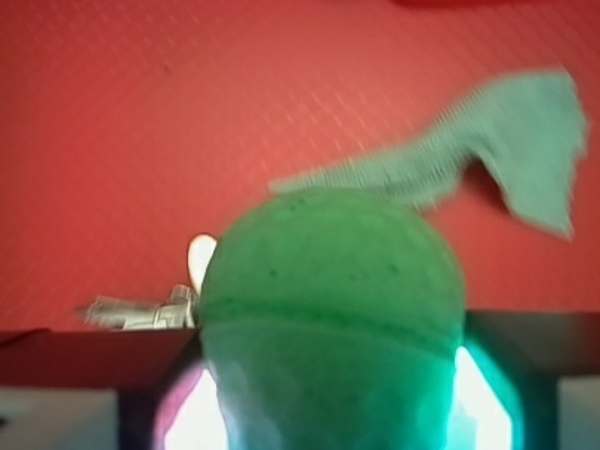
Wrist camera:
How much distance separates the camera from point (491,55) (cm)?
24.5cm

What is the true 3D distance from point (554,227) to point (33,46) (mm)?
286mm

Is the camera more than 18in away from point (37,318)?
nope

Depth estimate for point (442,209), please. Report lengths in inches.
9.8in

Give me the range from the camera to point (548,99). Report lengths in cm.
24.0cm

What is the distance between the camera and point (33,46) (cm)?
24.5cm

